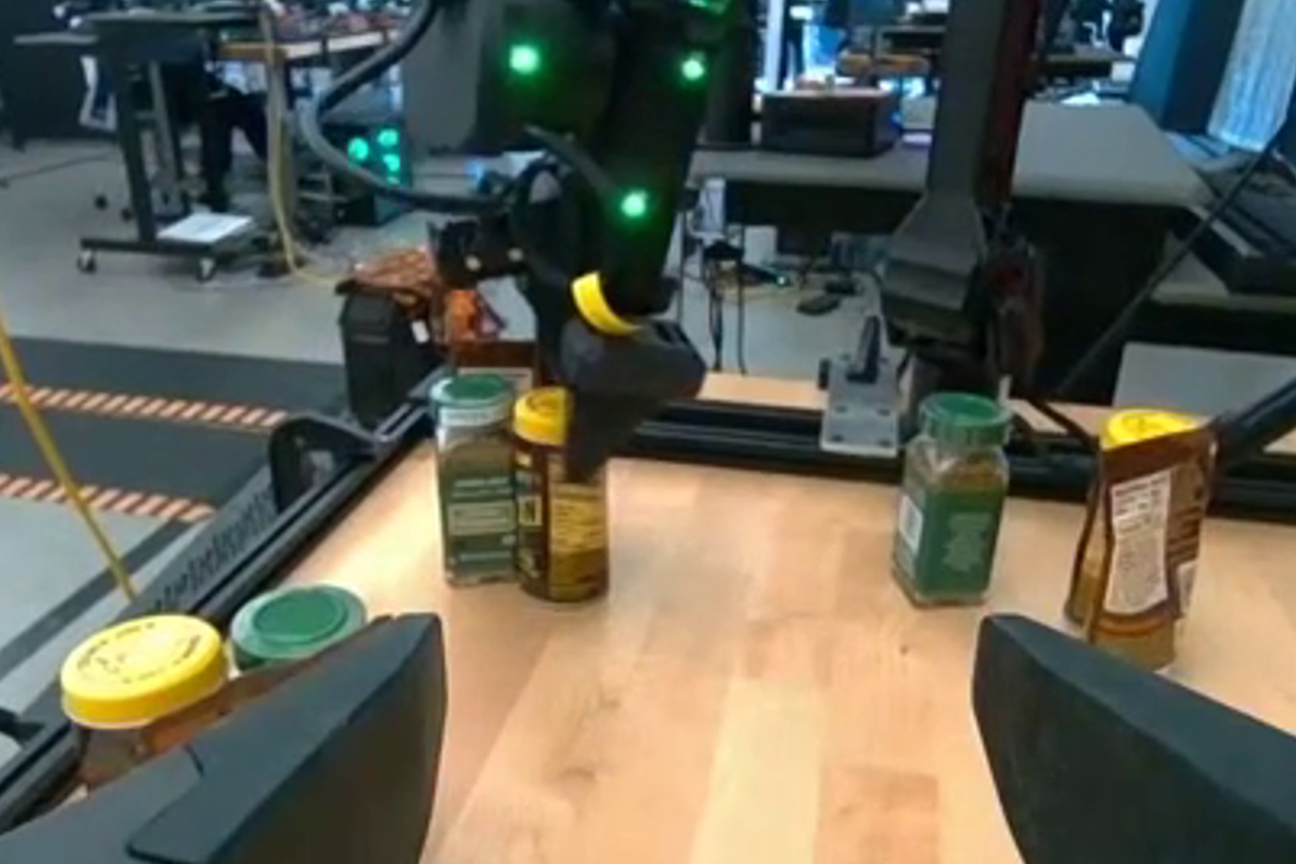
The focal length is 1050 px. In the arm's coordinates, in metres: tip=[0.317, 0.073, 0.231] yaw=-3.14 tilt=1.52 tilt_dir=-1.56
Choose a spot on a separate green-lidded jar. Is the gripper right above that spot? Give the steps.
Separate green-lidded jar: at (952, 488)
Spot straight below the gripper: below the picture
Gap right in the picture ≈ 0.156 m
Gap up in the picture ≈ 0.392 m
Picture right, in the arm's axes = (cos(yaw), sin(yaw)) = (cos(-3.14), sin(-3.14)) = (-1.000, -0.002)
Picture up, in the arm's axes = (-sin(yaw), cos(yaw)) = (0.002, -1.000)
Move = gap right × picture right + gap up × picture up = 0.156 × (-1.000, -0.002) + 0.392 × (0.002, -1.000) = (-0.155, -0.392) m
Goal = tip + move = (0.317, 0.073) + (-0.155, -0.392) = (0.162, -0.319) m
Distance to move = √((-0.155)² + (-0.392)²) = 0.422 m
Lined up (within 0.02 m)? 0.422 ≥ 0.02, so no
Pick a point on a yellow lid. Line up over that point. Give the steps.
Yellow lid: at (143, 672)
Spot straight below the gripper: below the picture
Gap right in the picture ≈ -0.159 m
Gap up in the picture ≈ 0.181 m
Picture right, in the arm's axes = (cos(yaw), sin(yaw)) = (cos(-3.14), sin(-3.14)) = (-1.000, -0.002)
Picture up, in the arm's axes = (-sin(yaw), cos(yaw)) = (0.002, -1.000)
Move = gap right × picture right + gap up × picture up = -0.159 × (-1.000, -0.002) + 0.181 × (0.002, -1.000) = (0.159, -0.181) m
Goal = tip + move = (0.317, 0.073) + (0.159, -0.181) = (0.476, -0.108) m
Distance to move = √(0.159² + (-0.181)²) = 0.241 m
Lined up already (within 0.02 m)? 0.241 ≥ 0.02, so no
